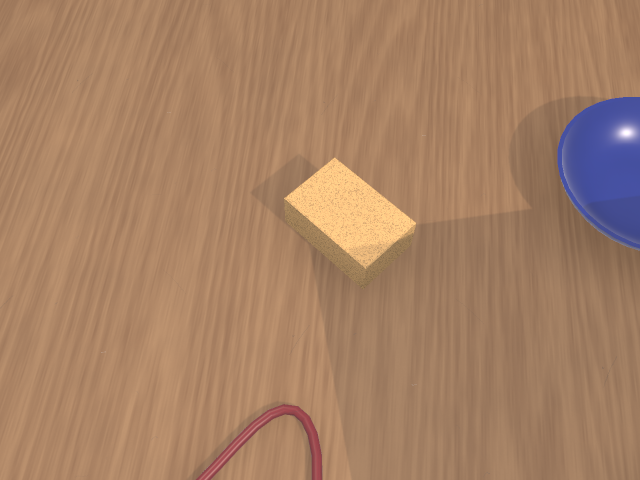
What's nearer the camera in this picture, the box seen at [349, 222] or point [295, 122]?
the box seen at [349, 222]
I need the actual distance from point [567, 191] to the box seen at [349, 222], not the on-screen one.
14.5 cm
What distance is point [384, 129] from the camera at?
52.6 cm
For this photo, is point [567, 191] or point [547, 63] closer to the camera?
point [567, 191]
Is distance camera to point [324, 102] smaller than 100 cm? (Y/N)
Y
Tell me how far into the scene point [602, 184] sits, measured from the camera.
49.8 cm
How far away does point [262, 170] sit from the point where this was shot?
50.6 cm
